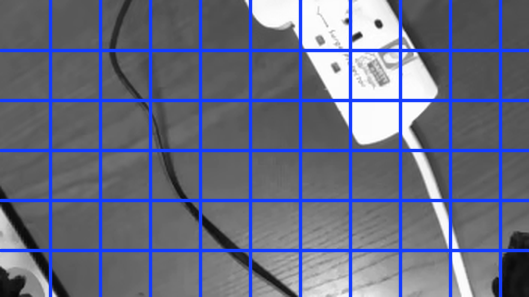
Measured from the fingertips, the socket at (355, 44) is 26.7 cm away.
